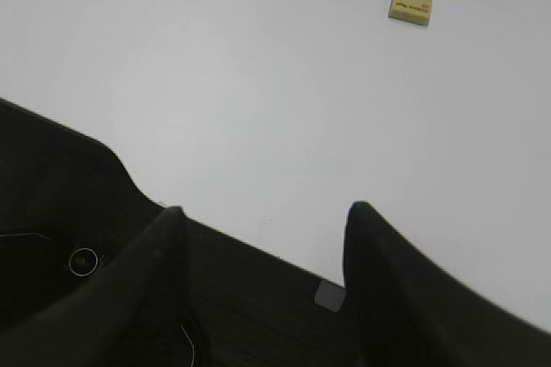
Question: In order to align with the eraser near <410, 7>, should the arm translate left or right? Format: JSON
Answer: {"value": "right"}

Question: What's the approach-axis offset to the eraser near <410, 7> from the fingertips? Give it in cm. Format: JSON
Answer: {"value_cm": 27.2}

